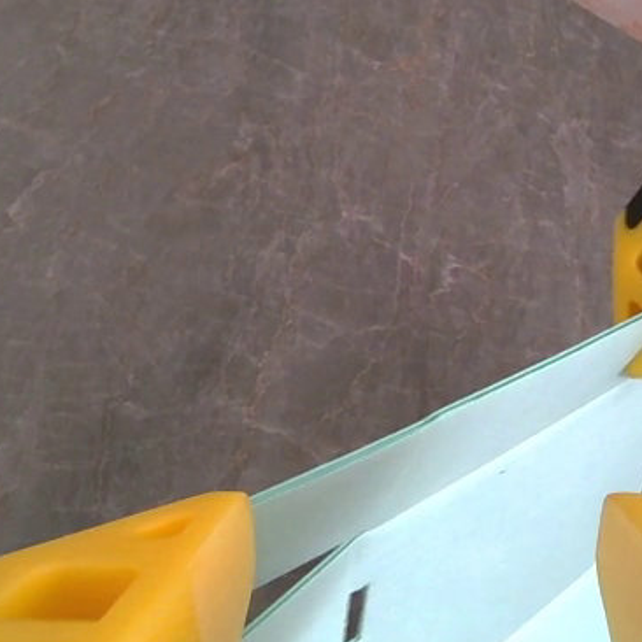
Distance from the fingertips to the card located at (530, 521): 11 centimetres.
